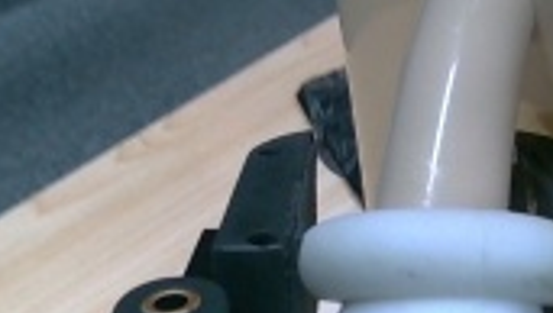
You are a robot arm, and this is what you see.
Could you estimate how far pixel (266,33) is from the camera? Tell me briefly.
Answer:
Pixel (266,33) is at a depth of 134 cm.
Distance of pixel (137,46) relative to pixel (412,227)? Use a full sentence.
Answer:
The vector from pixel (412,227) to pixel (137,46) has a length of 133 cm.
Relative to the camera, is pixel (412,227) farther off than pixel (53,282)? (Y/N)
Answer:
N
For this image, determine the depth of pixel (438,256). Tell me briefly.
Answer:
In camera coordinates, pixel (438,256) has a depth of 7 cm.
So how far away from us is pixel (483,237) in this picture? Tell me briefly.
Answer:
Pixel (483,237) has a depth from the camera of 7 cm.
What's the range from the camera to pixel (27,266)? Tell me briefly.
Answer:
The range from the camera to pixel (27,266) is 33 cm.
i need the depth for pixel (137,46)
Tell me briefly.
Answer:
The depth at pixel (137,46) is 135 cm.
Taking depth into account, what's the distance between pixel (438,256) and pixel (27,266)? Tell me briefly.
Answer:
Between pixel (438,256) and pixel (27,266), the distance is 30 cm.
